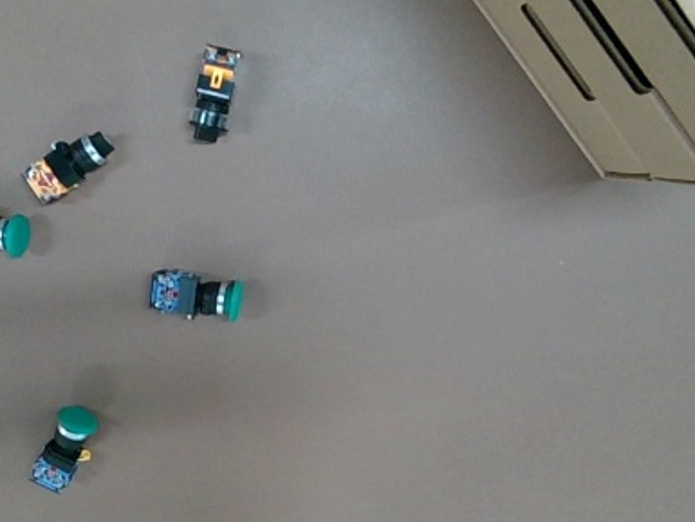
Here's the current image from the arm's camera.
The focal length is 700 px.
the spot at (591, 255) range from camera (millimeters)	652
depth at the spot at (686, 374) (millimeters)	678
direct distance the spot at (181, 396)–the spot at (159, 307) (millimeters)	96
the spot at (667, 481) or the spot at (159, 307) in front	spot at (159, 307)
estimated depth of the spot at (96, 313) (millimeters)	621
